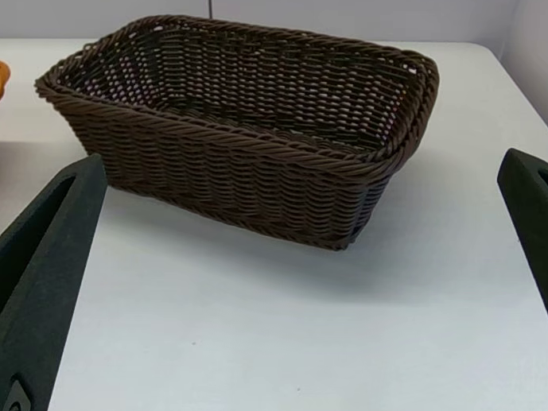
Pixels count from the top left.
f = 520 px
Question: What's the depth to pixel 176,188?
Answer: It's roughly 40.0 centimetres from the lens.

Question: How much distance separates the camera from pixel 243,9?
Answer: Maybe 65.1 centimetres.

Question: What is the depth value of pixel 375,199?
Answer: Roughly 35.6 centimetres.

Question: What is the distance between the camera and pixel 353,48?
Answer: Looks like 44.7 centimetres.

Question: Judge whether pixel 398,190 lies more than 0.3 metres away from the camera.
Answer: yes

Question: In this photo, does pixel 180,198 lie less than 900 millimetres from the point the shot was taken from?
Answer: yes

